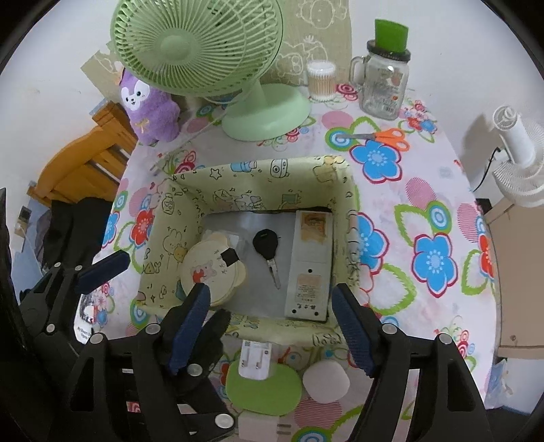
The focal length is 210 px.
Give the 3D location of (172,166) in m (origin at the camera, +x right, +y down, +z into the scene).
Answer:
(-0.192, -0.131, 0.363)

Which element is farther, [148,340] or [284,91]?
[284,91]

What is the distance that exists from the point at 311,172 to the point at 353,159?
0.14 metres

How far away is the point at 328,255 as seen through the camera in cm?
21.6

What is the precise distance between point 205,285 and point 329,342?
0.09m

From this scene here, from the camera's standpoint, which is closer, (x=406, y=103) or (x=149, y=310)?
(x=149, y=310)

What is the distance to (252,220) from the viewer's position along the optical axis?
272 millimetres

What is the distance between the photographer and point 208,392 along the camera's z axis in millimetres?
70

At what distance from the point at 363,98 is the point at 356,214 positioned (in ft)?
0.93

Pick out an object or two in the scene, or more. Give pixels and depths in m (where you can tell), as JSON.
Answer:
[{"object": "white round puff", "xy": [325, 382], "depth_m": 0.178}, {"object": "black car key", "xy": [269, 250], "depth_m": 0.252}, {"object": "green desk fan", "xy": [203, 50]}, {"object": "white plug charger", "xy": [255, 362], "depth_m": 0.163}, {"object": "pale green fabric box", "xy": [163, 217], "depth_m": 0.203}]

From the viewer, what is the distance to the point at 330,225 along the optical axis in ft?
0.74

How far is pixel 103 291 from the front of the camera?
30.0cm

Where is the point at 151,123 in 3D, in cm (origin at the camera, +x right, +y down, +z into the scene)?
(-24.8, -22.9, 34.3)

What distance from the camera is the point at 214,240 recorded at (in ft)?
0.74

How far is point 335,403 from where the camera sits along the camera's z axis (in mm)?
177

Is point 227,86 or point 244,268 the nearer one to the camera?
point 244,268

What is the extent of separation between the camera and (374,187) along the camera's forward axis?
10.22 inches

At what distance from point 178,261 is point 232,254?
6.7 centimetres
